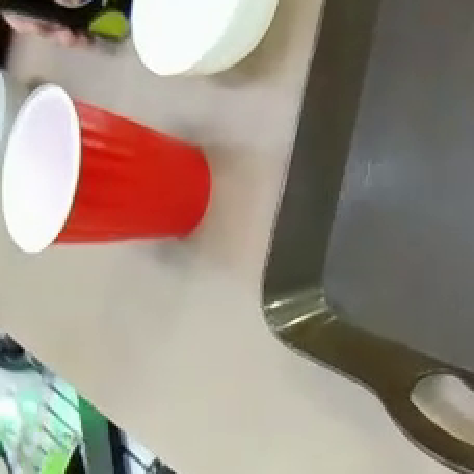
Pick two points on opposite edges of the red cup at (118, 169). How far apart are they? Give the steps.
Physical size ≈ 13.4 cm
Opposite edges: (3, 169), (208, 169)
Size in pixels = 208 − 3 = 205 px
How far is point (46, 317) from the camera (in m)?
0.635
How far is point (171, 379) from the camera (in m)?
0.496
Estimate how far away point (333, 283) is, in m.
0.395
